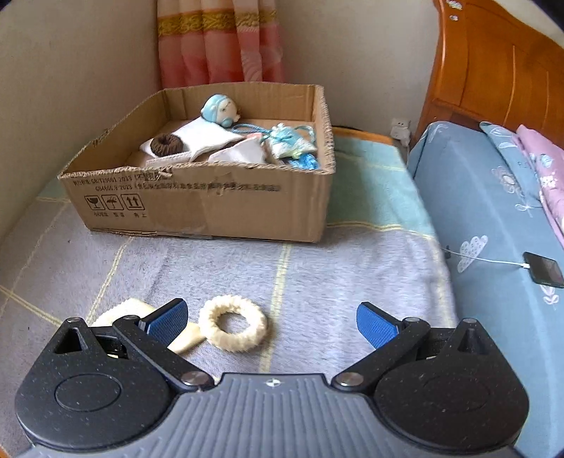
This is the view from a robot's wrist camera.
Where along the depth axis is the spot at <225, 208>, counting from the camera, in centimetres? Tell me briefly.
The distance between the lens and the spot at <225, 208> is 20.4 cm.
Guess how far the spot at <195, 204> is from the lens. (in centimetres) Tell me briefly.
The camera is separated from the spot at <195, 204> by 20.3 cm.
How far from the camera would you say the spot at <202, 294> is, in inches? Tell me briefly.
Along the camera's viewing axis, the spot at <202, 294> is 7.9 in out.
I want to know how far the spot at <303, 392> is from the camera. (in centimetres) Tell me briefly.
From where the picture was taken, the spot at <303, 392> is about 5.2 cm away.
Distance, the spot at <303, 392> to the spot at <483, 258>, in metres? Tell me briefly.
Straight-line distance, the spot at <303, 392> to the spot at <483, 258>: 0.645 m.
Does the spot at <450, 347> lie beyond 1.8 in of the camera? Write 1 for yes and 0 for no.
1
